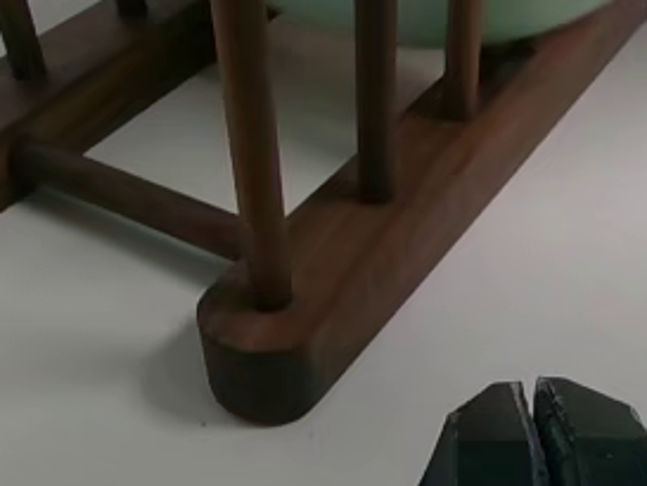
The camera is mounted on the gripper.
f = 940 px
Q: How far from the camera would you say the spot at pixel (5, 295) is?
A) 20.7 cm
B) 10.6 cm
C) 80.0 cm
D) 40.7 cm
A: A
Q: Given the spot at pixel (361, 41) and the spot at pixel (460, 27), return the one closer to the camera.
A) the spot at pixel (460, 27)
B) the spot at pixel (361, 41)
A: B
Q: Taking 8 cm as the threshold, is the spot at pixel (596, 356) beyond it from the camera?
A) No
B) Yes
A: B
Q: Can you tell how far the spot at pixel (280, 463) is from the camera?
A) 5.3 cm
B) 30.4 cm
C) 9.4 cm
D) 16.9 cm
A: D
Q: depth from camera for the spot at pixel (13, 34)
A) 11.6 cm
B) 23.3 cm
C) 5.7 cm
D) 47.1 cm
A: B
Q: How far would I have to move to get from the spot at pixel (5, 295) to the spot at pixel (596, 356) in a straight line?
A) 12.4 cm
B) 23.1 cm
A: A
